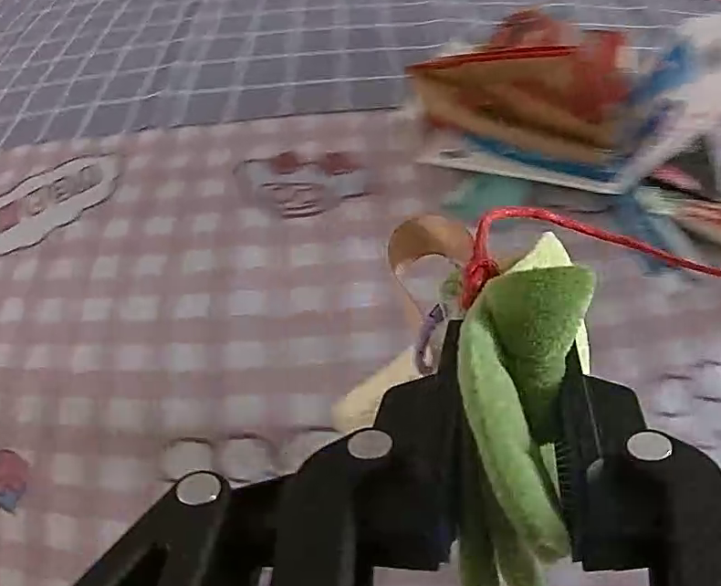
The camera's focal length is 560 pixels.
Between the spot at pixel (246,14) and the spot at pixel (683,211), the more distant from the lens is the spot at pixel (246,14).
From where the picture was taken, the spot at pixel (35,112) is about 32.9 centimeters away.
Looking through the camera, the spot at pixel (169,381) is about 20.8 centimeters away.
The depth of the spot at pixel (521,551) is 8.2 centimeters.
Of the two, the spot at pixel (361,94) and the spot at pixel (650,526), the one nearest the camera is the spot at pixel (650,526).
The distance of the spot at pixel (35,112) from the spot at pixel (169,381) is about 24.5 centimeters.
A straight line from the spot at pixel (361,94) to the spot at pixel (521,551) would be 28.8 centimeters long.
